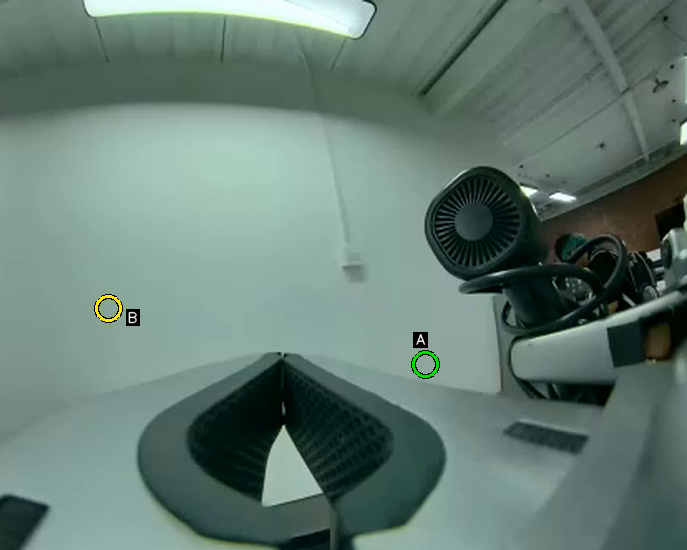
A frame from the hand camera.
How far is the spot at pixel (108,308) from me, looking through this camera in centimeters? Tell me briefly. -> Looks like 68.5 cm.
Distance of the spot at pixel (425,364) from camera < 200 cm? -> yep
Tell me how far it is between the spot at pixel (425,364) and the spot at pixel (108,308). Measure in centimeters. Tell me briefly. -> Estimated: 143.5 cm.
